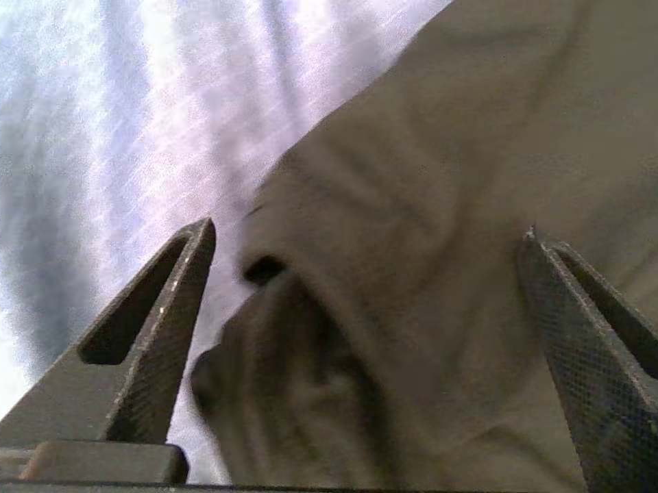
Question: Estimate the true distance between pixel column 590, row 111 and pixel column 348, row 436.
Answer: About 111 mm

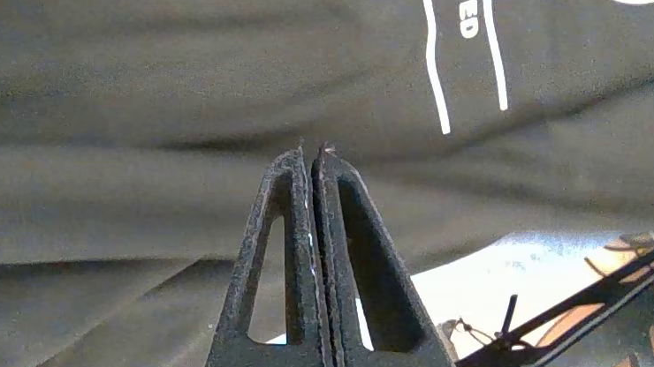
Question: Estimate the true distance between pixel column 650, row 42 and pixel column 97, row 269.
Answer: About 254 mm

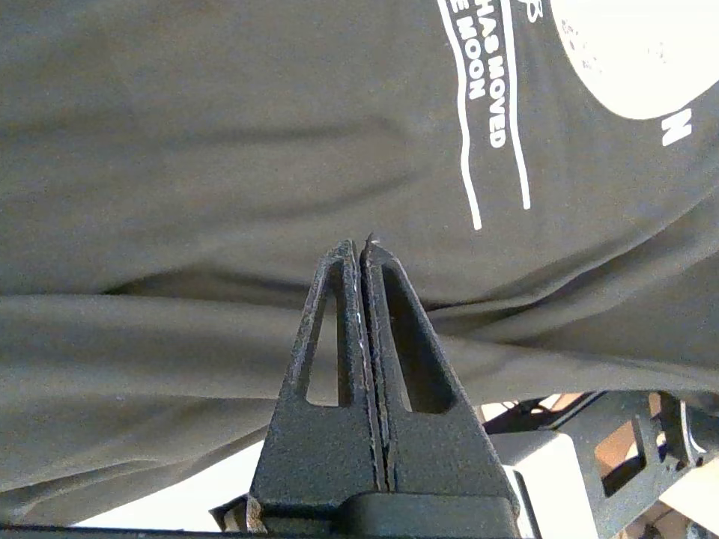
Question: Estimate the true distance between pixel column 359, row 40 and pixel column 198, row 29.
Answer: About 59 mm

